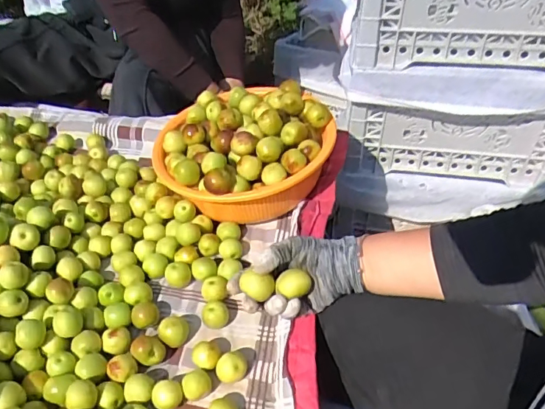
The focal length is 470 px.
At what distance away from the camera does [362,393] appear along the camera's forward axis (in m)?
0.542

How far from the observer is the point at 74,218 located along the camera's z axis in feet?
2.064

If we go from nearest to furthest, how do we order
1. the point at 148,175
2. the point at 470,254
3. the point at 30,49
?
the point at 470,254
the point at 148,175
the point at 30,49

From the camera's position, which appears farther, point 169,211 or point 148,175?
point 148,175

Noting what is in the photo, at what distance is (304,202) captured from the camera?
2.215 feet

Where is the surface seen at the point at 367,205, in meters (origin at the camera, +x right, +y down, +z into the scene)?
(0.203, 0.002, 1.026)

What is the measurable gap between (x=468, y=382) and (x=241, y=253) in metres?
0.304

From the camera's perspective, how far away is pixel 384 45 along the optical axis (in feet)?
2.651

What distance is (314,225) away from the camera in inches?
25.65

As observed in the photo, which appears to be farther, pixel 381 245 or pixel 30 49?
pixel 30 49

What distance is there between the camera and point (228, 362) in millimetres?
498

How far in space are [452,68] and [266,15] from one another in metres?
1.243

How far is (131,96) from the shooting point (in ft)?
2.974

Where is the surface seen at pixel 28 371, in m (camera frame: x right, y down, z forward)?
(-0.266, 0.181, 0.500)

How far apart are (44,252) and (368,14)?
1.993ft

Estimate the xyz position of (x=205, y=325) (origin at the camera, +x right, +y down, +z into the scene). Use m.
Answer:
(-0.080, 0.143, 0.553)

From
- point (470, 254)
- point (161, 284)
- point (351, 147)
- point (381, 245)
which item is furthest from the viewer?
point (351, 147)

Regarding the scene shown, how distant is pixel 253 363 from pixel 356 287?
146 mm

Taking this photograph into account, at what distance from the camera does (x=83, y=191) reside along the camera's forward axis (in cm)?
68.8

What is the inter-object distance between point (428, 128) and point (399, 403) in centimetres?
56.1

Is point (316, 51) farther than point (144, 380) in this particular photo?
Yes

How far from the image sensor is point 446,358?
1.666 ft

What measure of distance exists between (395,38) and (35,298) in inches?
26.49
